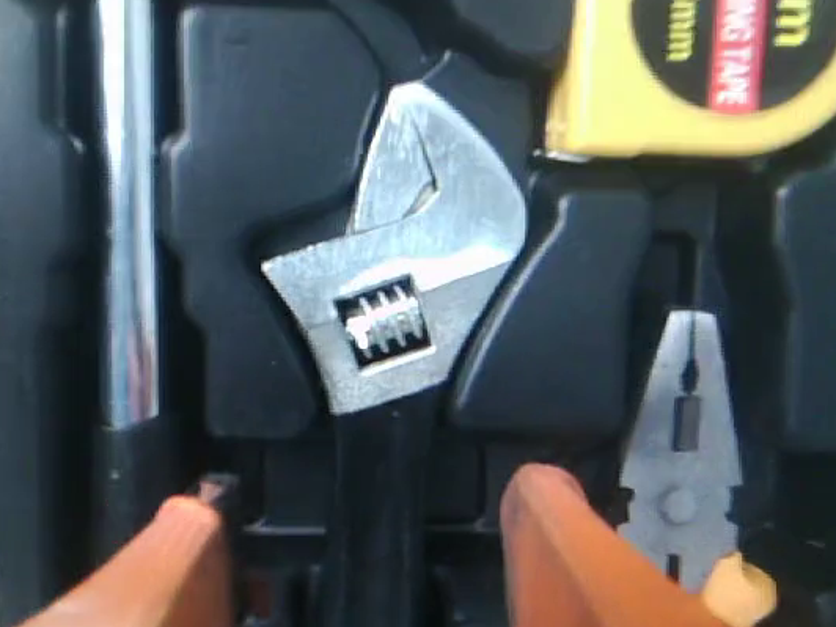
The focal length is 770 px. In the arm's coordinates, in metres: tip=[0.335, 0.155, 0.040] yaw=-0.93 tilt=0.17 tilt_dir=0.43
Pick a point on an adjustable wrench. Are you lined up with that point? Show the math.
Adjustable wrench: pixel (392, 308)
Going straight down, the gripper lands at: (372, 459)
Error right in the picture ≈ 0.003 m
Error up in the picture ≈ 0.029 m
Picture right, in the arm's axes = (cos(yaw), sin(yaw)) = (cos(-0.93), sin(-0.93)) = (0.598, -0.802)
Picture up, in the arm's axes = (-sin(yaw), cos(yaw)) = (0.802, 0.598)
Move = error right × picture right + error up × picture up = 0.003 × (0.598, -0.802) + 0.029 × (0.802, 0.598) = (0.025, 0.015) m
New position = tip + move = (0.335, 0.155) + (0.025, 0.015) = (0.360, 0.170) m
Length of the move = √(0.025² + 0.015²) = 0.029 m
Lined up (within 0.02 m)? 0.029 ≥ 0.02, so no
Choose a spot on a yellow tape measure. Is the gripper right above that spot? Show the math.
Yellow tape measure: pixel (717, 57)
Going straight down, the gripper lands at: (372, 459)
Error right in the picture ≈ 0.057 m
Error up in the picture ≈ 0.075 m
Picture right, in the arm's axes = (cos(yaw), sin(yaw)) = (cos(-0.93), sin(-0.93)) = (0.598, -0.802)
Picture up, in the arm's axes = (-sin(yaw), cos(yaw)) = (0.802, 0.598)
Move = error right × picture right + error up × picture up = 0.057 × (0.598, -0.802) + 0.075 × (0.802, 0.598) = (0.094, -0.001) m
New position = tip + move = (0.335, 0.155) + (0.094, -0.001) = (0.429, 0.154) m
Length of the move = √(0.094² + (-0.001)²) = 0.094 m
Lined up (within 0.02 m)? 0.094 ≥ 0.02, so no
